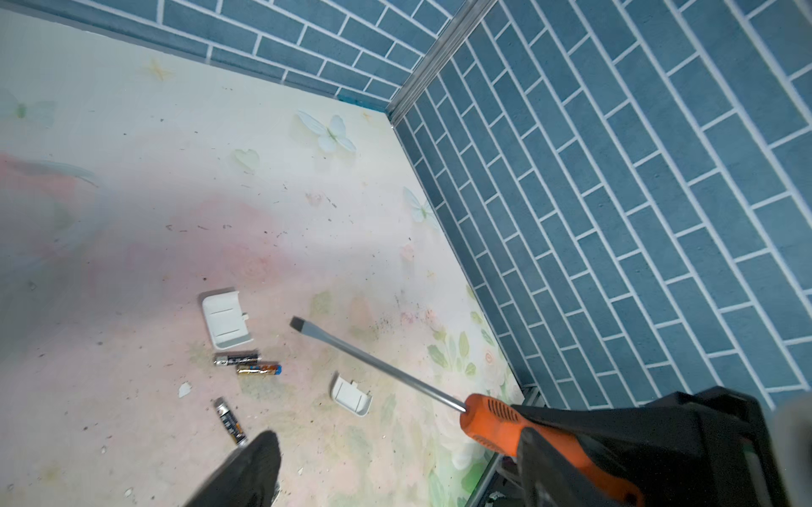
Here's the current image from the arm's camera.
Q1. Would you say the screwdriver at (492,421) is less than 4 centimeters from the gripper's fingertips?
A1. no

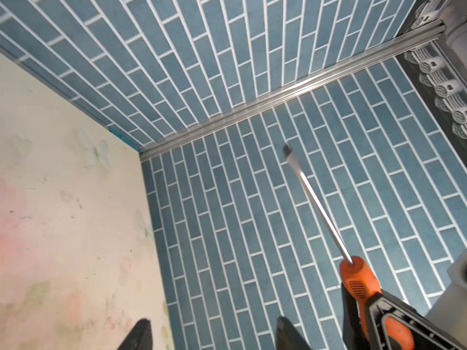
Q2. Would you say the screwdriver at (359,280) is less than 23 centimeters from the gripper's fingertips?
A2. yes

